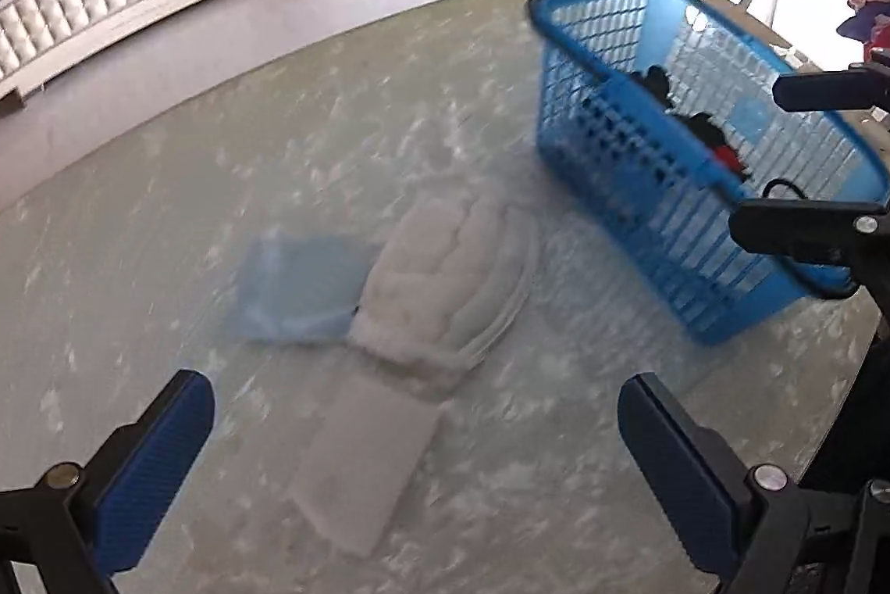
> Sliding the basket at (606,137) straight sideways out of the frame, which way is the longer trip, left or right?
left
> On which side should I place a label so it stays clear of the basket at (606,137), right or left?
left
